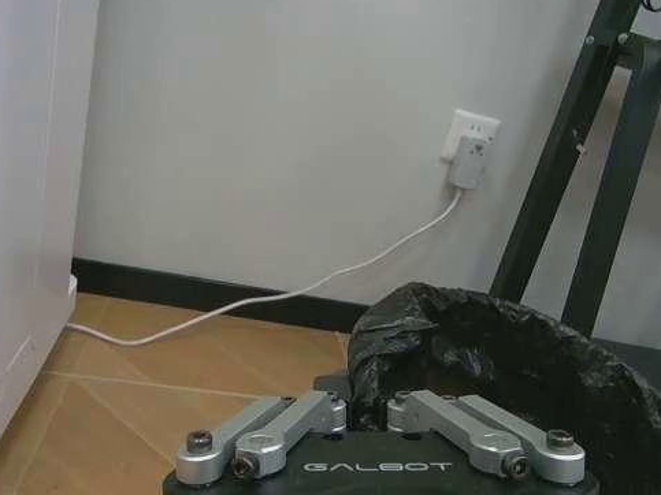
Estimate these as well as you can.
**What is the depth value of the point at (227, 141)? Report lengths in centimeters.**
Approximately 85.0 cm.

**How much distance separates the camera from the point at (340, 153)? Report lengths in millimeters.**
Close to 884 mm.

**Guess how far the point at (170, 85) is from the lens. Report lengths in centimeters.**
Roughly 80.8 cm from the viewpoint.

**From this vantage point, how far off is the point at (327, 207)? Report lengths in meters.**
Approximately 0.913 m.

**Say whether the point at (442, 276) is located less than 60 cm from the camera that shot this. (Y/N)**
N

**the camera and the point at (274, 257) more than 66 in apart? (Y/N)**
N

